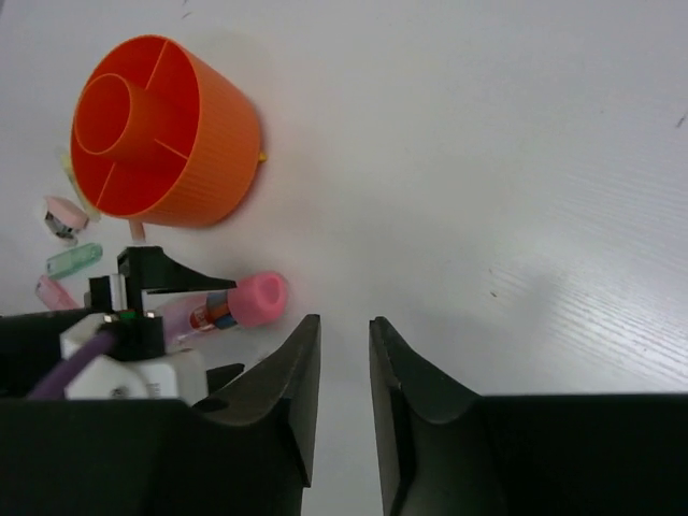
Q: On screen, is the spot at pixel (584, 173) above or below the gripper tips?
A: above
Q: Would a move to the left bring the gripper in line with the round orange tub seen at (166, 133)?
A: yes
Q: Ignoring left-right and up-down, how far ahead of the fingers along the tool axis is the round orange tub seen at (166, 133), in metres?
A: 0.21 m
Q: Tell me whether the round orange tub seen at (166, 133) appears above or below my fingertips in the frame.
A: above
